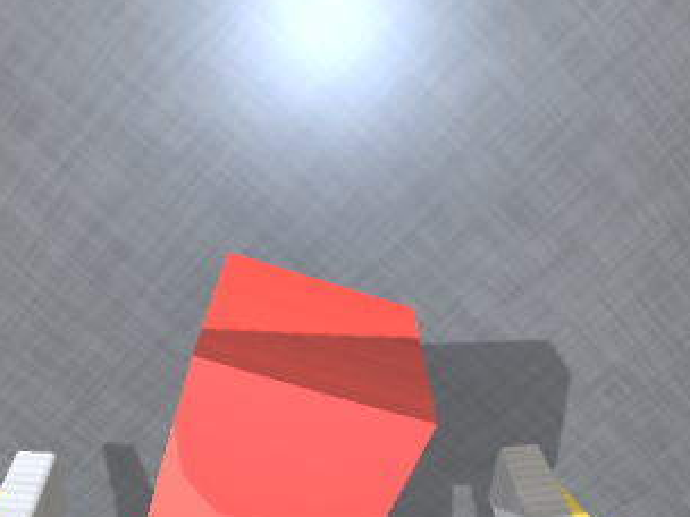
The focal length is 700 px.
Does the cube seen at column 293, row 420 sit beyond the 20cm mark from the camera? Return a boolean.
False
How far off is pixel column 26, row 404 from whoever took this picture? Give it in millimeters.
144mm
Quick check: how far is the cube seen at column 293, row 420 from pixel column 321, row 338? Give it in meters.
0.017m
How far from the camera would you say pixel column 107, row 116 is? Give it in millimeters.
119mm
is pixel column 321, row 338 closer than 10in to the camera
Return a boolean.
True
